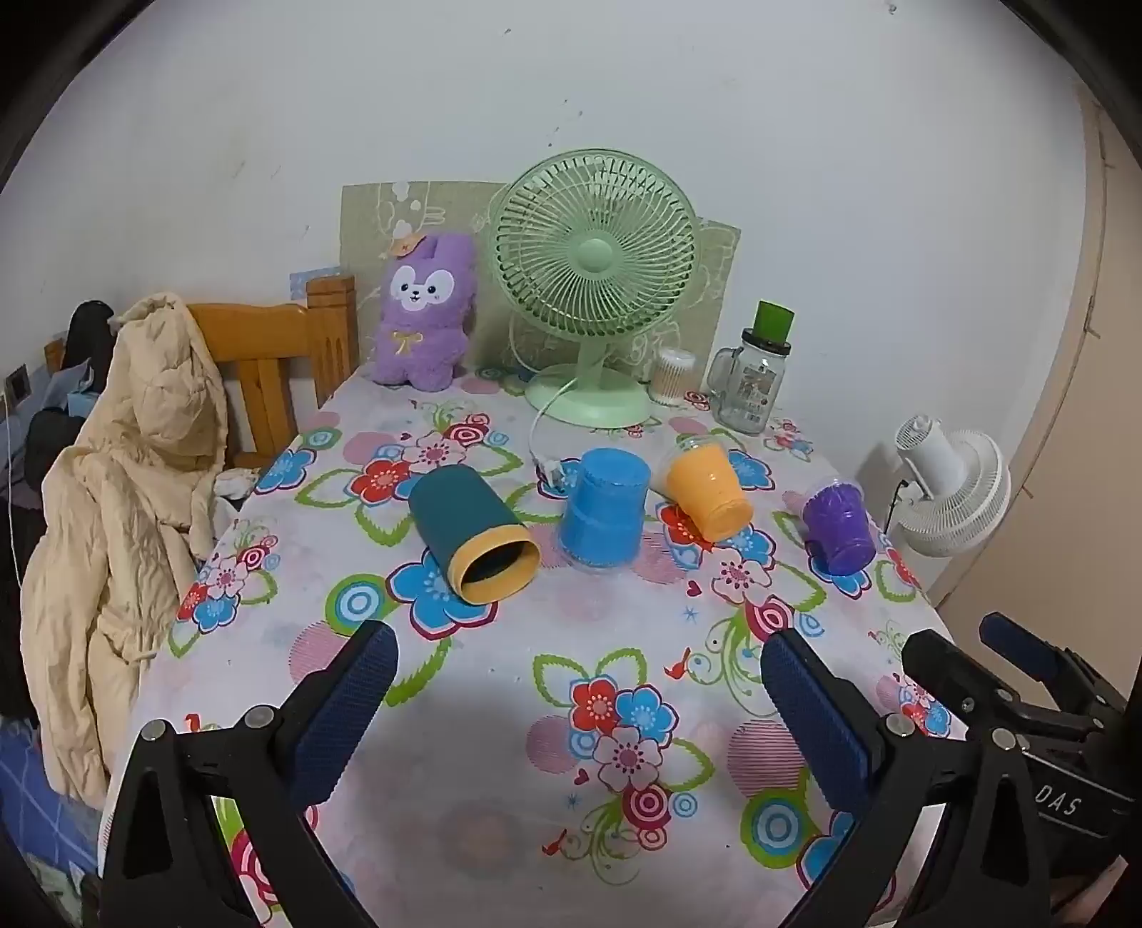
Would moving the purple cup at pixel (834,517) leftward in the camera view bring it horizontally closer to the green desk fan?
yes
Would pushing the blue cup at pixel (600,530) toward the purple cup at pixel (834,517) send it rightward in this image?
yes
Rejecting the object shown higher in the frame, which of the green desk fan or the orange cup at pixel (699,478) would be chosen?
the orange cup
